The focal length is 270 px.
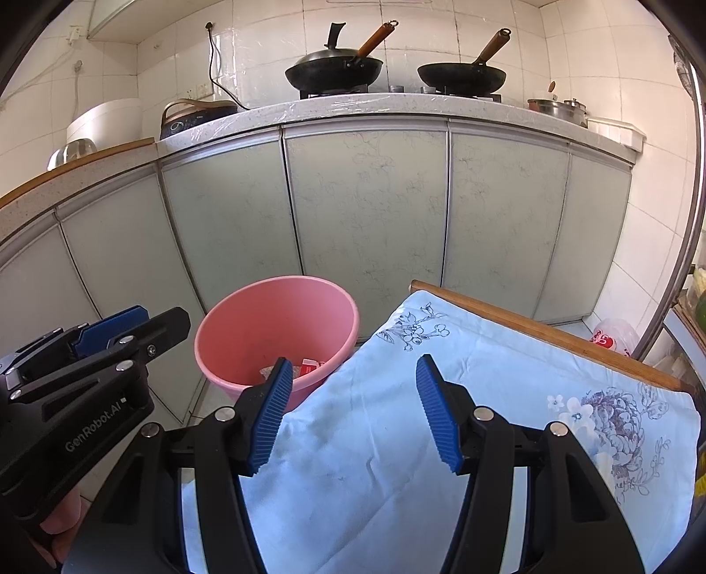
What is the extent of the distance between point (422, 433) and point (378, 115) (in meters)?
0.610

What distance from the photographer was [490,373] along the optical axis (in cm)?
25.8

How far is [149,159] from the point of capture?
19.79 inches

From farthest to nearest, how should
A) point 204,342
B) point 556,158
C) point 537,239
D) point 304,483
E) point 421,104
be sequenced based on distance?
point 537,239, point 556,158, point 421,104, point 204,342, point 304,483

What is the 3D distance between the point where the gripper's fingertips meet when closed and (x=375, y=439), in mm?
128

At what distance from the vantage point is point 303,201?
64.4 cm

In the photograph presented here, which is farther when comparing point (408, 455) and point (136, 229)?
point (136, 229)

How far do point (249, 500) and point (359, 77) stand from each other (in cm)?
95.1

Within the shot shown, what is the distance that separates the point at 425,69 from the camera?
65.0cm

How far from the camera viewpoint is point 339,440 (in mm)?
214

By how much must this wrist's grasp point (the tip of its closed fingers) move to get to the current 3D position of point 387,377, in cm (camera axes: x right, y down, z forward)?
(3.3, 5.2, 14.0)

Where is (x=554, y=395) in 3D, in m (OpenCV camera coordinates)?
(0.216, 0.112, 0.216)

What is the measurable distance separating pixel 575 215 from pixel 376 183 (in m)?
0.648

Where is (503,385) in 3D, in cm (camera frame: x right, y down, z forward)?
(15.7, 9.9, 24.3)

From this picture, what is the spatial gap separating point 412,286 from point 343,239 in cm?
35.2

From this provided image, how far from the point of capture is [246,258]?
0.730 metres

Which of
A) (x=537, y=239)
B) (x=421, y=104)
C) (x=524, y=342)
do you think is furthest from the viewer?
(x=537, y=239)

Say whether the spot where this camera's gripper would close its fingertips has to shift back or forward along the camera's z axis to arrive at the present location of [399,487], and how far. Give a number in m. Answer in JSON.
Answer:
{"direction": "forward", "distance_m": 0.045}

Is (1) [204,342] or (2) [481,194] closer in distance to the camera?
(1) [204,342]

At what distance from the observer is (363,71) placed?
0.616 m

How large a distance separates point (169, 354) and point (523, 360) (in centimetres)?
81.4

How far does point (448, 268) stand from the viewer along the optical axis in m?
0.747

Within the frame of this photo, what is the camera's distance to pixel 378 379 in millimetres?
267

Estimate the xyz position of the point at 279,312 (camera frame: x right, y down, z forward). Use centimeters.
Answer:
(-12.6, 3.6, 44.9)

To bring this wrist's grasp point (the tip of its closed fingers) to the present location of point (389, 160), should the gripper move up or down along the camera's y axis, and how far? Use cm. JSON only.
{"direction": "up", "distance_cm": 34.3}

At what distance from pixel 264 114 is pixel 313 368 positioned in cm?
55.2
